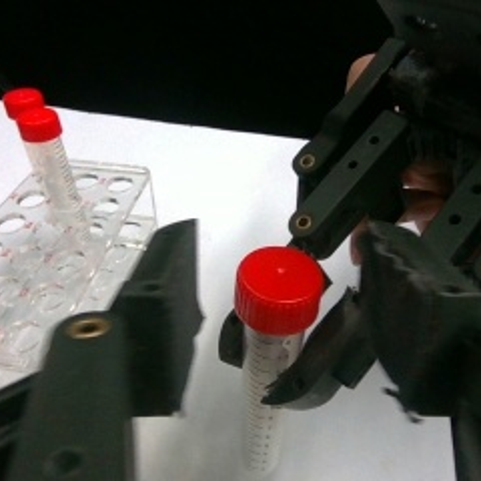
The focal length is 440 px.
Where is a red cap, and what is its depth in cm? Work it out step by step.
Position in the image: (279, 275)
Edges: (279, 247), (279, 333)
Apparent size = 333 - 247 = 86 px
Real size ~ 2.1 cm
Depth = focal length * real size / apparent size = 440 * 2.1 / 86 = 10.7 cm
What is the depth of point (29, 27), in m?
1.133
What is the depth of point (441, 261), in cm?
7.8
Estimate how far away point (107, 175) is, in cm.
28.9
